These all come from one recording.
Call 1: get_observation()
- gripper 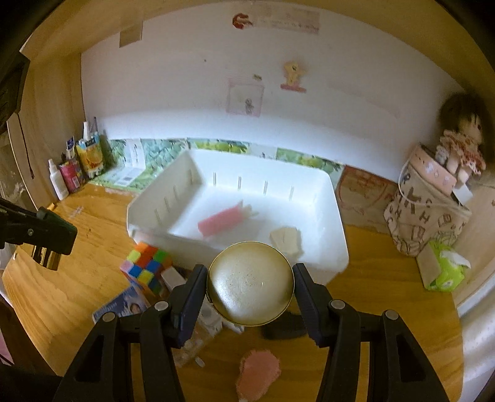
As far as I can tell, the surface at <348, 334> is 5.5 cm from the camera.
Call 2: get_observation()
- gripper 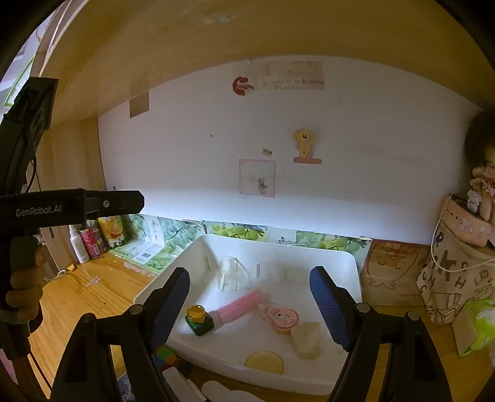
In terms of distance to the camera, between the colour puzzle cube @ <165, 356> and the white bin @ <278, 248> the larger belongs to the white bin.
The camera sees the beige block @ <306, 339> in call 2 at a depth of 22.9 cm.
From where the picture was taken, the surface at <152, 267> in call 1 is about 21.4 cm away.
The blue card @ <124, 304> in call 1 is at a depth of 18.6 cm.
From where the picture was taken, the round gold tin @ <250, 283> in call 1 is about 10.4 cm away.
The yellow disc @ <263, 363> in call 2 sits 20.6 cm from the camera.
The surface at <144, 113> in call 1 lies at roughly 37.8 cm from the camera.
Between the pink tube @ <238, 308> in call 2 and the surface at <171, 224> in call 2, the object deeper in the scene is the surface at <171, 224> in call 2.
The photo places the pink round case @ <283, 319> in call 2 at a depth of 27.5 cm.
